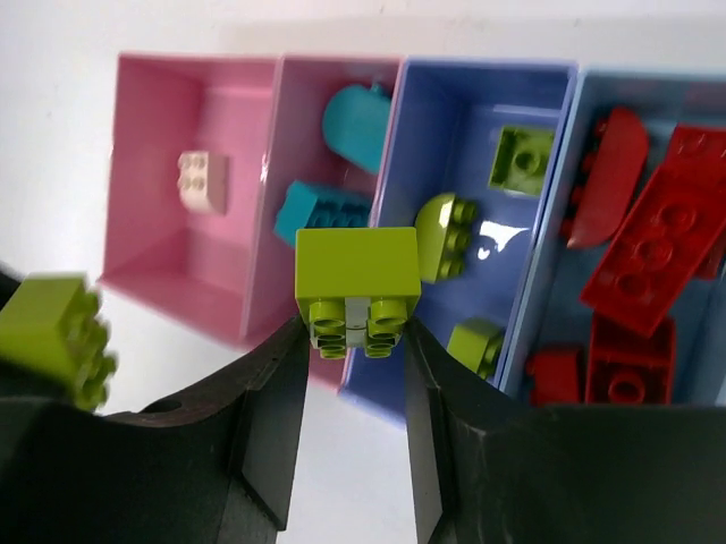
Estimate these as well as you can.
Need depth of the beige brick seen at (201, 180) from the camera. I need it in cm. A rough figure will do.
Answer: 34
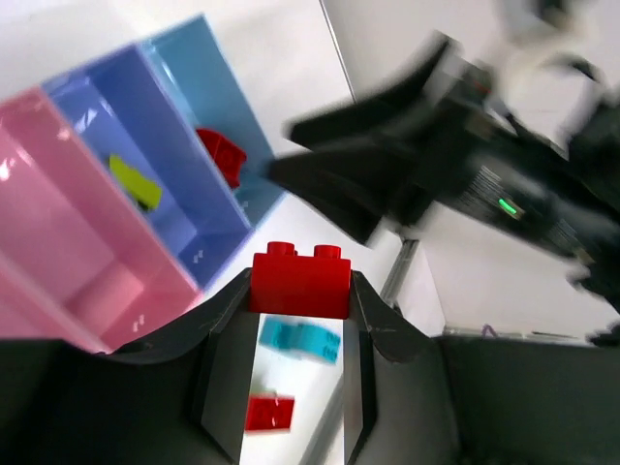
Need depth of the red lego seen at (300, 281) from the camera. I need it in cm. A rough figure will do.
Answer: 12
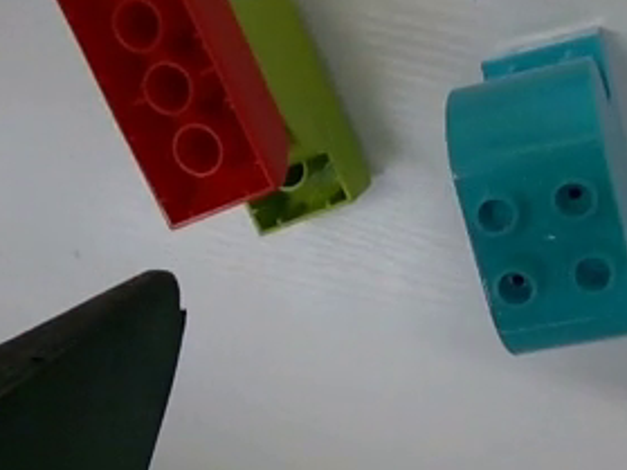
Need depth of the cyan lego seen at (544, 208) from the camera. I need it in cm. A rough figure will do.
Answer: 17
